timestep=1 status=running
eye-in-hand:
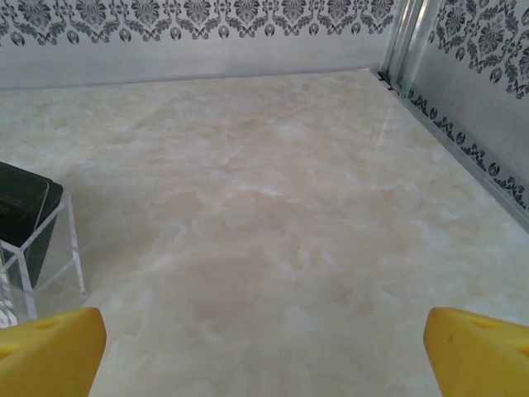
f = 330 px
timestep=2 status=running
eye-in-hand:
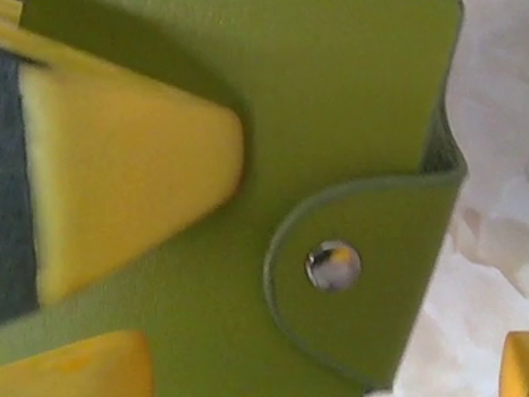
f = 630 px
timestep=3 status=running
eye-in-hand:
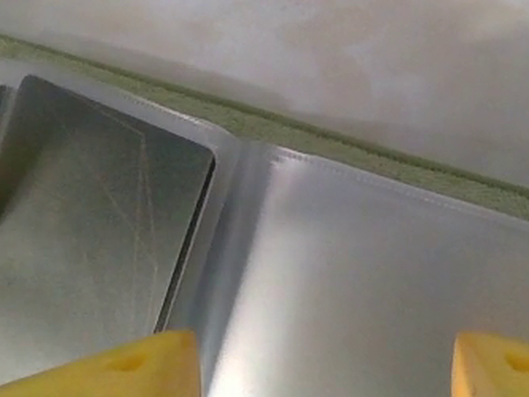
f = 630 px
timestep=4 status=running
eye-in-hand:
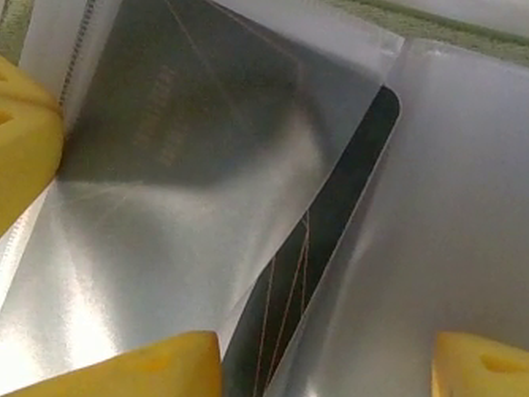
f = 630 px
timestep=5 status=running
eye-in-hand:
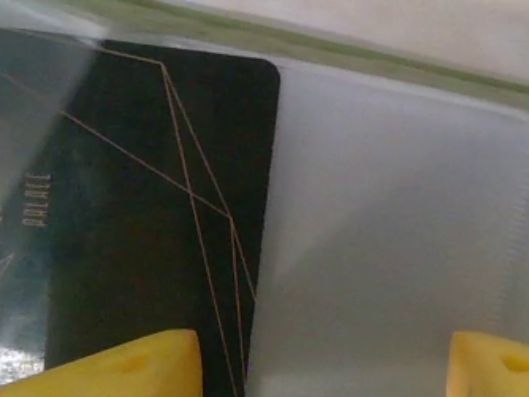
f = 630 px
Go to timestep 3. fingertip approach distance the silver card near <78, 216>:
4.8 cm
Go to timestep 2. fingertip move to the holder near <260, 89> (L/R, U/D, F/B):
left by 1.1 cm, up by 3.1 cm, forward by 3.3 cm
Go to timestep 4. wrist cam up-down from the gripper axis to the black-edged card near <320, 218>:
up by 1.4 cm
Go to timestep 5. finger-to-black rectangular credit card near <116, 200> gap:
4.2 cm
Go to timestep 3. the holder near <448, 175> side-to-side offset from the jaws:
right by 2.3 cm
